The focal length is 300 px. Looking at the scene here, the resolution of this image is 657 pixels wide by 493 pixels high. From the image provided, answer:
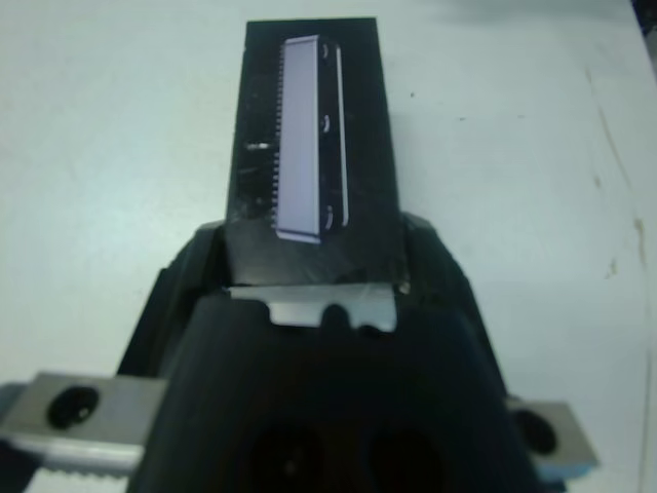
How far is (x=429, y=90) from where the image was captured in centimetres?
18.3

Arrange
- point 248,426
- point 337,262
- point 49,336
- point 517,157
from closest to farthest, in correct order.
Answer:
point 248,426, point 337,262, point 49,336, point 517,157

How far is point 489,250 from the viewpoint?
0.544ft

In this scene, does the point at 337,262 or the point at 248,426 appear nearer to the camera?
the point at 248,426

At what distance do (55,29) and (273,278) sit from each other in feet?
0.73

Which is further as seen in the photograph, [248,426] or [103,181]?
[103,181]

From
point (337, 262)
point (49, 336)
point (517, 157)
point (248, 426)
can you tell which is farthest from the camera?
point (517, 157)

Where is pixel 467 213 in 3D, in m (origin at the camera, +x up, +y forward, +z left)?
(0.020, 0.169, -0.086)

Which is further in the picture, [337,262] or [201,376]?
[337,262]

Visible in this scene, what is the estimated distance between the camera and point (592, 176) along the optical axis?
17.4 centimetres

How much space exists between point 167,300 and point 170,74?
0.537ft

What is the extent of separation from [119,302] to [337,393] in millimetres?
146

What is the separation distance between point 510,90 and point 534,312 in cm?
13.4

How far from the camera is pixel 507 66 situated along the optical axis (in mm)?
188

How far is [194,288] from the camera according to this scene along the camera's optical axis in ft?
0.25

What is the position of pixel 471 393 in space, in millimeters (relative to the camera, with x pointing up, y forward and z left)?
(-22, 47, -24)

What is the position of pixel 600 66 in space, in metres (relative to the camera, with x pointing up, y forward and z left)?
(0.119, 0.188, -0.186)

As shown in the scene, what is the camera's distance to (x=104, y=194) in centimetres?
16.2

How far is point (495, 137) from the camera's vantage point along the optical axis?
0.18m

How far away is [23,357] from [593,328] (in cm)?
29.2

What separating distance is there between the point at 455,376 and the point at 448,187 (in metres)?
0.14

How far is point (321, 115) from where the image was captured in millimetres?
108

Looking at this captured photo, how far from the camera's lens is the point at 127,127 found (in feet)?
0.56
